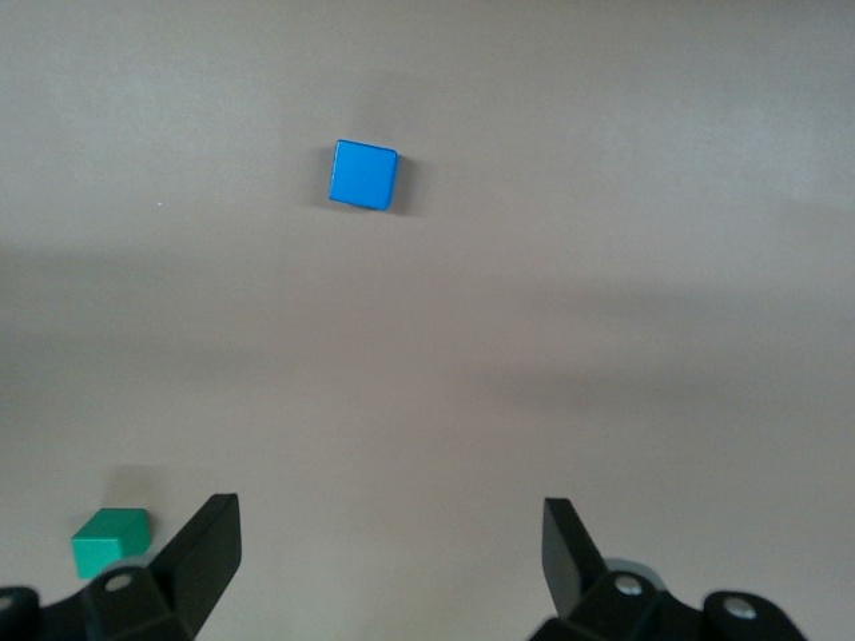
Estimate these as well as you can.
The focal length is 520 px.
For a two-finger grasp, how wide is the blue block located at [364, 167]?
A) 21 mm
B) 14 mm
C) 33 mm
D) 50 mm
D)
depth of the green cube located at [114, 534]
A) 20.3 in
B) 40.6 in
A)
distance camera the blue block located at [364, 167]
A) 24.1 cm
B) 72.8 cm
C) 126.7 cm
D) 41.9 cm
D)
